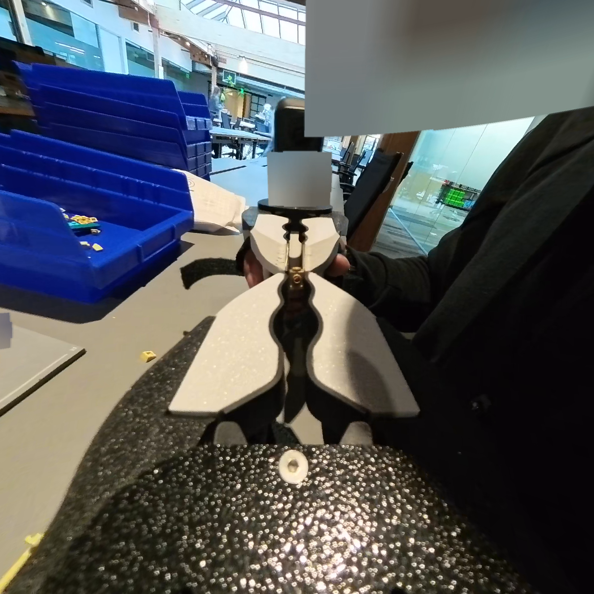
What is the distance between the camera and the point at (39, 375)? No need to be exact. 7 in
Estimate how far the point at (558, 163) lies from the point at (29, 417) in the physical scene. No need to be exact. 17 in
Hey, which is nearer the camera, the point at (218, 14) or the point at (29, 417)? the point at (29, 417)
